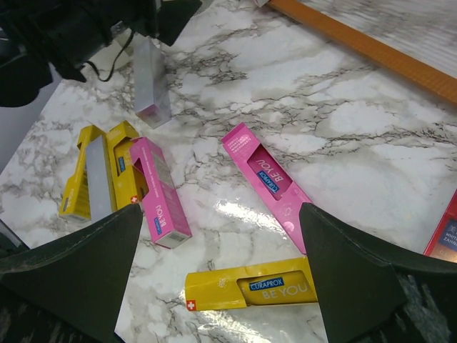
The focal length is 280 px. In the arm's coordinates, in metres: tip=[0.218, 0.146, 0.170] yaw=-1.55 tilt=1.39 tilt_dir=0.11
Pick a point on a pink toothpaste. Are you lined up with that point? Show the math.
Pink toothpaste: at (268, 181)
Spot straight below the gripper: (286, 254)
Offset right in the image ≈ -0.012 m
Offset up in the image ≈ 0.075 m
Image right, in the arm's axes = (cos(yaw), sin(yaw)) = (cos(-1.55), sin(-1.55)) = (0.021, -1.000)
Image up, in the arm's axes = (-sin(yaw), cos(yaw)) = (1.000, 0.021)
Move = offset right · image right + offset up · image up = -0.012 · (0.021, -1.000) + 0.075 · (1.000, 0.021) = (0.075, 0.014) m
Goal = tip + move = (0.218, 0.146) + (0.075, 0.014) = (0.293, 0.160) m
Distance to move = √(0.075² + 0.014²) = 0.076 m
Lined up (within 0.02 m)? 0.076 ≥ 0.02, so no
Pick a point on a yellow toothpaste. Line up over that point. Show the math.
Yellow toothpaste: at (250, 285)
Spot straight below the gripper: (286, 254)
Offset right in the image ≈ -0.037 m
Offset up in the image ≈ -0.023 m
Image right, in the arm's axes = (cos(yaw), sin(yaw)) = (cos(-1.55), sin(-1.55)) = (0.021, -1.000)
Image up, in the arm's axes = (-sin(yaw), cos(yaw)) = (1.000, 0.021)
Move = offset right · image right + offset up · image up = -0.037 · (0.021, -1.000) + (-0.023) · (1.000, 0.021) = (-0.024, 0.037) m
Goal = tip + move = (0.218, 0.146) + (-0.024, 0.037) = (0.194, 0.183) m
Distance to move = √((-0.024)² + 0.037²) = 0.044 m
Lined up to begin with (within 0.02 m)? 0.044 ≥ 0.02, so no
